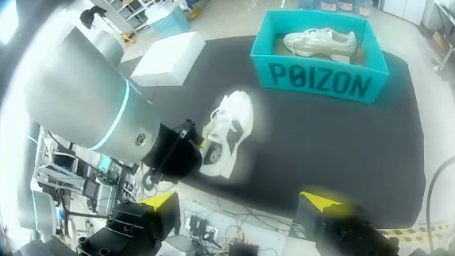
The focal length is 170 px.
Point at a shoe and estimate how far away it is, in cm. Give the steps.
Pixel: (231, 124)
Opposite edges: (205, 174), (245, 93)
Span in the image = sqrt((245 - 205)**2 + (174 - 93)**2) = 90 px
Physical span ~ 27.8 cm
Depth = focal length * physical span / span in the image = 170 * 27.8 / 90 = 52.5 cm
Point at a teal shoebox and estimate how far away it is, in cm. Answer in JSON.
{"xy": [314, 75], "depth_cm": 43.3}
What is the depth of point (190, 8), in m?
2.629
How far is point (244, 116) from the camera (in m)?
0.509
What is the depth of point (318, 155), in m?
0.442
